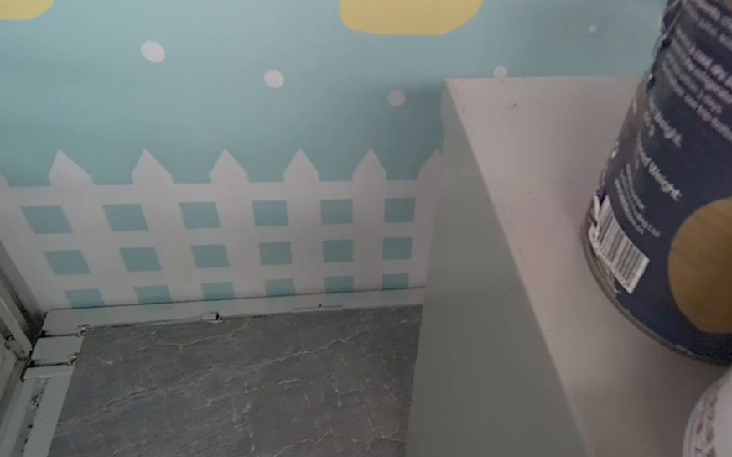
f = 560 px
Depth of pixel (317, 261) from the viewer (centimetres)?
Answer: The camera is separated from pixel (317, 261) by 59.4 centimetres.
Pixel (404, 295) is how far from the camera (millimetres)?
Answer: Pixel (404, 295) sits 611 millimetres from the camera.
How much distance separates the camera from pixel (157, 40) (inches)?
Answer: From the viewpoint of this photo, pixel (157, 40) is 17.3 inches away.
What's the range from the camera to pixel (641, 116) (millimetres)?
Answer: The depth of pixel (641, 116) is 131 millimetres.
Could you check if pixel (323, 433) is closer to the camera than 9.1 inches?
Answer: No
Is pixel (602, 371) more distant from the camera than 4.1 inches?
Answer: Yes
